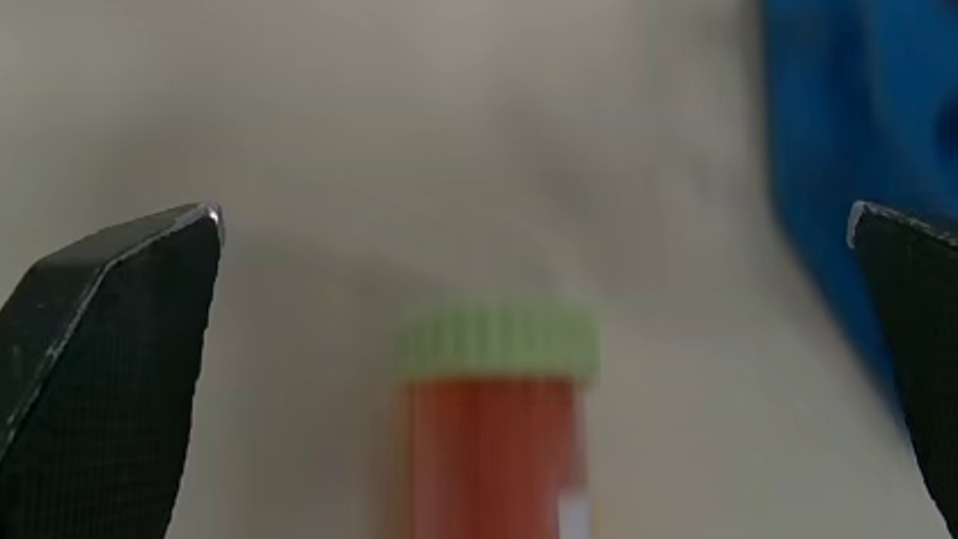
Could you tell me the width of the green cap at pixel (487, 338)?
About 1.0 centimeters.
